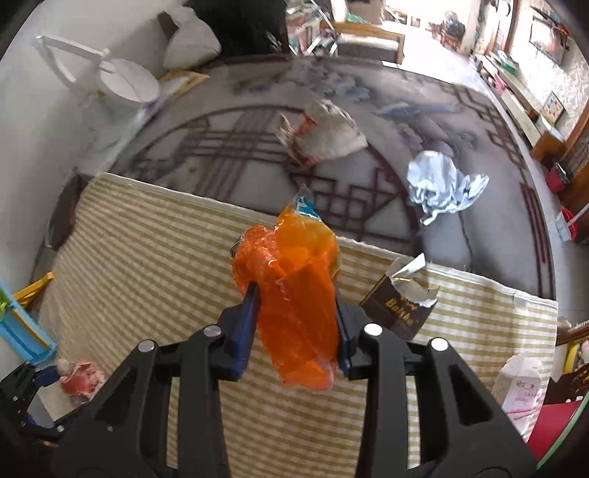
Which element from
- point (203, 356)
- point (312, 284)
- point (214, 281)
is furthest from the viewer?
point (214, 281)

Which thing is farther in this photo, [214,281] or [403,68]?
[403,68]

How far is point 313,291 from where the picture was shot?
9.5 cm

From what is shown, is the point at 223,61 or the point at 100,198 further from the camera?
the point at 223,61

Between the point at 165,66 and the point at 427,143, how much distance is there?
0.620 metres

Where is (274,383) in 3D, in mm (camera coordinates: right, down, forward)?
(-14, 117, 145)

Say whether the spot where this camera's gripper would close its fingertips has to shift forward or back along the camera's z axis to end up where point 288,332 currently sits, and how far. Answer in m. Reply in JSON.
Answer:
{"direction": "back", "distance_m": 0.029}

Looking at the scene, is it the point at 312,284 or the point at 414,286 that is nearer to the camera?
the point at 312,284

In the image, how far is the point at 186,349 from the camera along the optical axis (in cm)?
6.5

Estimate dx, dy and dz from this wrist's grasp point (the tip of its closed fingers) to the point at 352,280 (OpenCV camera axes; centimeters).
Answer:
(4.6, 0.4, 4.7)

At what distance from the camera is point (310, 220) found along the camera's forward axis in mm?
129

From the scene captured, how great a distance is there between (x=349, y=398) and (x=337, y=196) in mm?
181

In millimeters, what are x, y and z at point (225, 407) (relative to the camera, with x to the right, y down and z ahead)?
(-55, 144, 136)

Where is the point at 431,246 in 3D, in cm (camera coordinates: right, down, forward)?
(12.7, 1.5, 18.1)

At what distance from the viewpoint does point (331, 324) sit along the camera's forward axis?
9.1 cm

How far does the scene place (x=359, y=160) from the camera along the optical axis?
0.234 metres

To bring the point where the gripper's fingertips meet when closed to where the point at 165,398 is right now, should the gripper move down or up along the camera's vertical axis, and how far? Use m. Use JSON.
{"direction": "down", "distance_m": 0.025}

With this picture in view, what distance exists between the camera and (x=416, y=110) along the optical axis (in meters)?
0.273

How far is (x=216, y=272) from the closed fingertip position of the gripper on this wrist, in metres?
0.093

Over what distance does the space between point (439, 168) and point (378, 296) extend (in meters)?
0.120

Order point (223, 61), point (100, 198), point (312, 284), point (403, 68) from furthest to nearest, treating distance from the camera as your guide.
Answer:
point (223, 61) > point (403, 68) > point (100, 198) > point (312, 284)

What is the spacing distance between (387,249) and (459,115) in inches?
11.86

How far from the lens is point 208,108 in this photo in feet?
1.057

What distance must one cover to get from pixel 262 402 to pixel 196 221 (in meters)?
0.180

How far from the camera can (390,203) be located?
20.6cm

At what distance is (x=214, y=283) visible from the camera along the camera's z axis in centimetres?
18.7

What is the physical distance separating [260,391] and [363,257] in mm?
139
